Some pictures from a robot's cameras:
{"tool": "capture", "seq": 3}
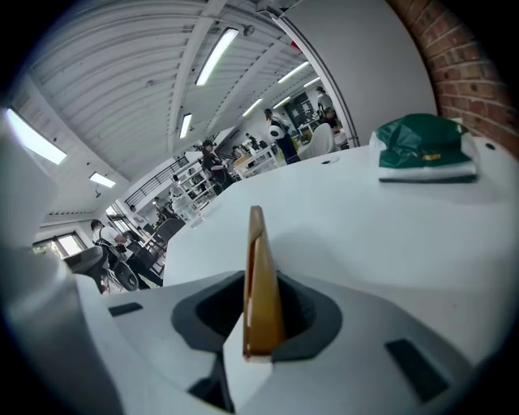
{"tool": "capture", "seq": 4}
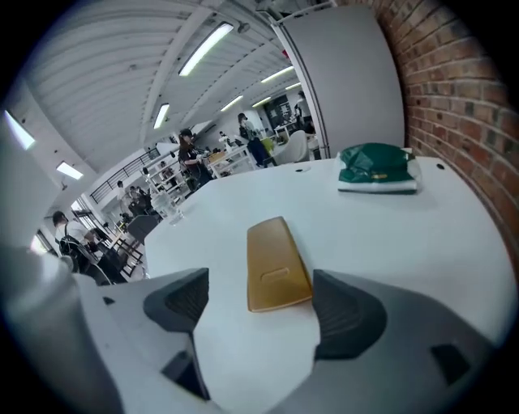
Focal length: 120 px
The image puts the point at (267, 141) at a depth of 3017 millimetres.
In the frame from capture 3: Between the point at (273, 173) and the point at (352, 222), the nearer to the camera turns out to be the point at (352, 222).
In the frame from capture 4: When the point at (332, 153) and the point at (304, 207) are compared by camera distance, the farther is the point at (332, 153).
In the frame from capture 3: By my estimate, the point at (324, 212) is 180 millimetres from the camera.
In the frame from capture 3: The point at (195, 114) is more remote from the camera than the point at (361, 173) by 2702 millimetres.
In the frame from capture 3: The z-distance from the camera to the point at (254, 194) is 425 millimetres.
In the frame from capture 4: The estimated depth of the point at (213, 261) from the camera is 235 millimetres.
